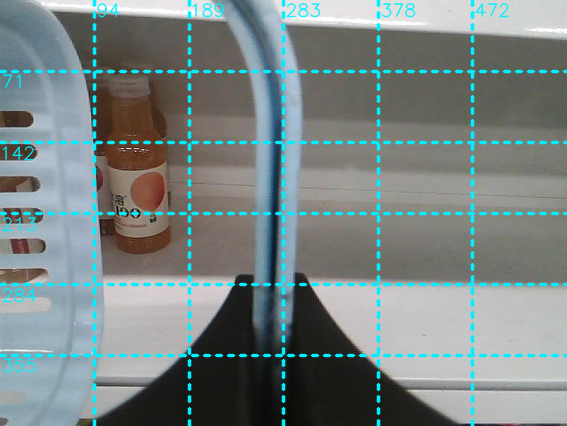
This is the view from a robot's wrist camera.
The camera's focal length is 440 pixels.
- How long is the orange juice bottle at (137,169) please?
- 8.1 inches
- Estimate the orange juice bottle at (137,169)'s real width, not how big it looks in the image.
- 2.5 inches
